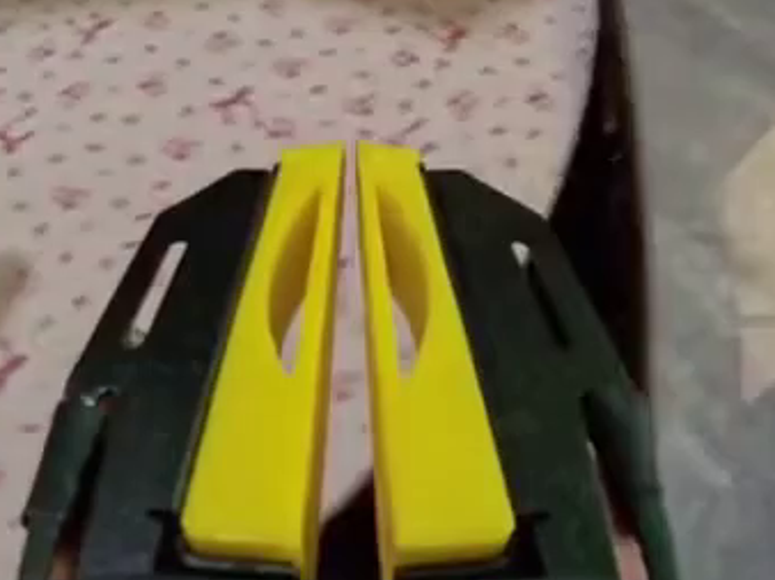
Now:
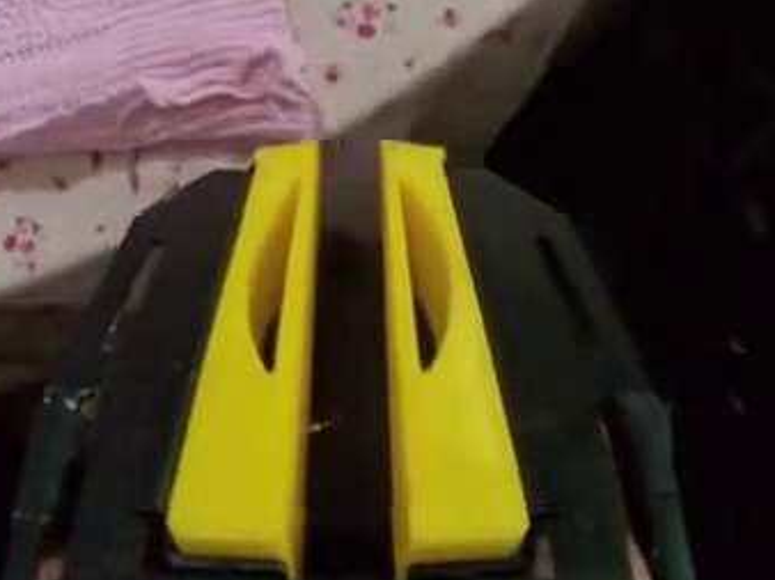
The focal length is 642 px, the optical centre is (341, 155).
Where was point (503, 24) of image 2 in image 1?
out of view
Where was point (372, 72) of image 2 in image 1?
out of view
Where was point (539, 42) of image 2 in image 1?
out of view
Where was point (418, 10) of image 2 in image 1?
out of view
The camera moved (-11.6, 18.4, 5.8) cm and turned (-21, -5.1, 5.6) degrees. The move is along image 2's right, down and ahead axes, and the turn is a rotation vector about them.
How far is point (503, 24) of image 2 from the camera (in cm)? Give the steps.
Same point in image 1: out of view, so can't triangulate
Depth by eye ≈ 23.1 cm
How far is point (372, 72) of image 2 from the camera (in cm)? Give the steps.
Same point in image 1: out of view, so can't triangulate
Depth by eye ≈ 23.1 cm
